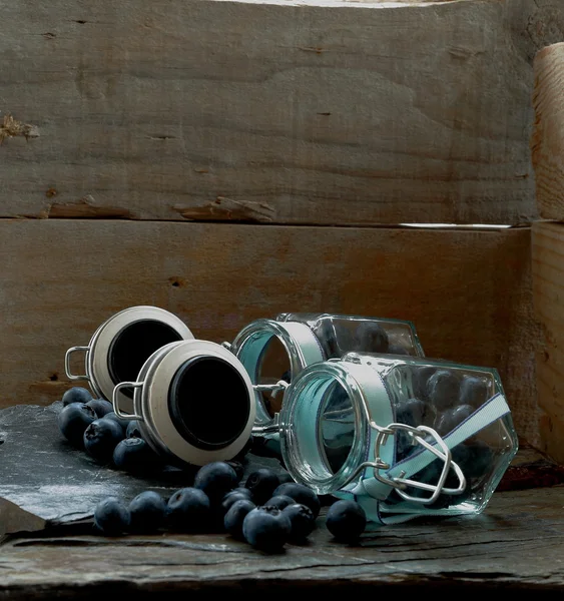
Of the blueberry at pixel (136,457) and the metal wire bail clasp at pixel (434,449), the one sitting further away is the blueberry.
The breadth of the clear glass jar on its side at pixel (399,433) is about 5.1 centimetres.
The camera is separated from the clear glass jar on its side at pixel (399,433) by 42.0 centimetres.
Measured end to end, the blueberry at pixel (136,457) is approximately 1.7 centimetres.
